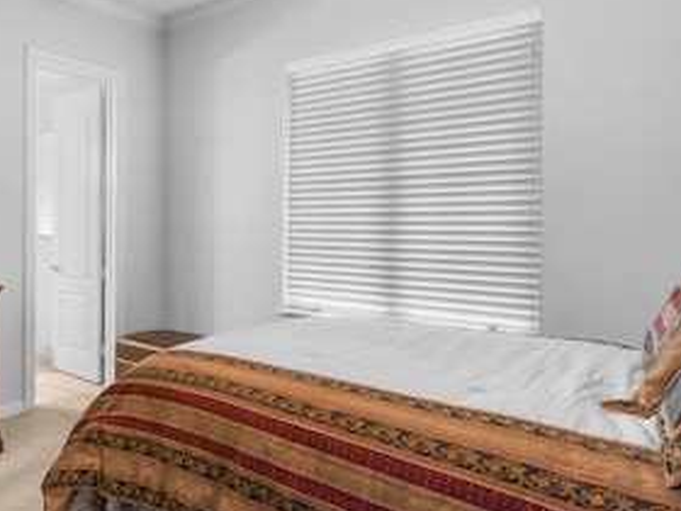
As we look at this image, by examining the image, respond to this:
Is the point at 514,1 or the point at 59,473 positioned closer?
the point at 59,473

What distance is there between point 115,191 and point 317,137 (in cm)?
153

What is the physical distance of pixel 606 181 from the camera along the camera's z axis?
10.9 ft

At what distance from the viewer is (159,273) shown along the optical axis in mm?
4888

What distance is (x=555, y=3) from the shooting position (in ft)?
11.0

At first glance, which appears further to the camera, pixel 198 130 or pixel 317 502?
pixel 198 130

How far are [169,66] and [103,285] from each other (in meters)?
1.79

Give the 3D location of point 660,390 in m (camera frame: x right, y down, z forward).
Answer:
(0.73, 0.30, 1.89)

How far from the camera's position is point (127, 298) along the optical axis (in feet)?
15.1

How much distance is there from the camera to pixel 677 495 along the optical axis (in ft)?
5.00

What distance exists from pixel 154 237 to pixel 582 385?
3381 millimetres

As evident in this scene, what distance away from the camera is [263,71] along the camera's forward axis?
14.1ft

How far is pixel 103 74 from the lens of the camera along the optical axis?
4228mm

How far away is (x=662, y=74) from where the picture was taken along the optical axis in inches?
125

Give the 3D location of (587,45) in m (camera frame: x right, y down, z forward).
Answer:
(1.12, -1.03, 3.31)

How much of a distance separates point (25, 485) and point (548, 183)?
2889 millimetres

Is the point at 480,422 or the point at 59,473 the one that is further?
the point at 59,473

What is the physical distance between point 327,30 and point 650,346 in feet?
8.35

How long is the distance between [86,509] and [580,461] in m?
1.57

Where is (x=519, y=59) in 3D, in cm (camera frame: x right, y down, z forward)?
(88, -104, 354)

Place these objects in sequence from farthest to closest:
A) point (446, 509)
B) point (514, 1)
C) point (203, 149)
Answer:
point (203, 149) → point (514, 1) → point (446, 509)

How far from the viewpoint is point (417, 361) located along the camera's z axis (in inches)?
97.4

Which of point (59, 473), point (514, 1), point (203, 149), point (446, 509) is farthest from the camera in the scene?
point (203, 149)
